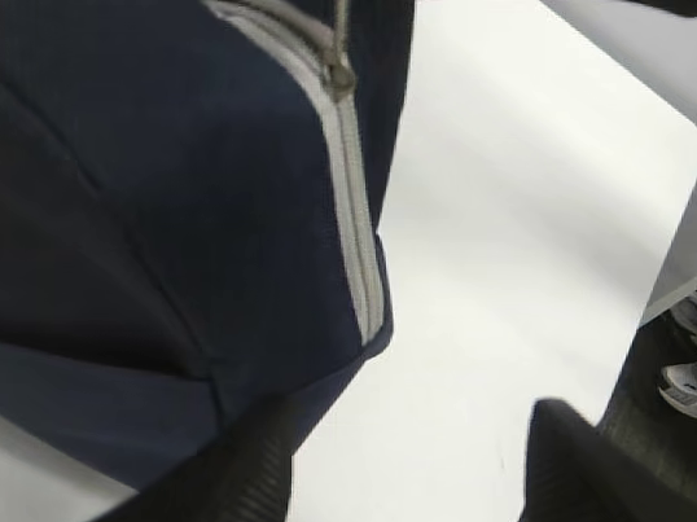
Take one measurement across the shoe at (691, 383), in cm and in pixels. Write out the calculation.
Actual size: about 8.7 cm
Edges: (691, 363), (691, 416)
Size in pixels = 416 - 363 = 53 px
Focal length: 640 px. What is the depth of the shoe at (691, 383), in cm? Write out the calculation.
Distance = focal length * actual size / size in pixels = 640 * 8.7 / 53 = 105.1 cm
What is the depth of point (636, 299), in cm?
43.3
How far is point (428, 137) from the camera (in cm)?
44.0
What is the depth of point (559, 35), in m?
0.551
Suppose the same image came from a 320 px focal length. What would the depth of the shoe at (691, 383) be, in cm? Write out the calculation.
Distance = focal length * actual size / size in pixels = 320 * 8.7 / 53 = 52.5 cm
